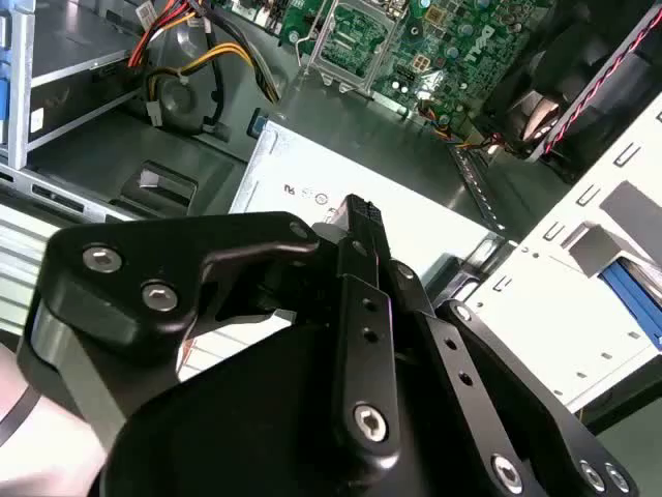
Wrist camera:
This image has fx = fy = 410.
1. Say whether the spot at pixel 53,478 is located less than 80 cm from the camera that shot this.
yes
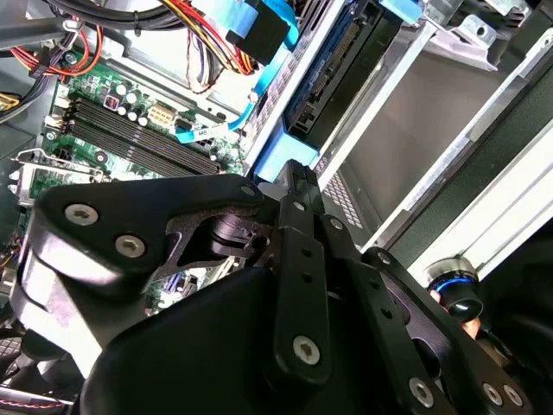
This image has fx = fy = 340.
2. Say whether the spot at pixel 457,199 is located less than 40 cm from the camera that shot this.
yes
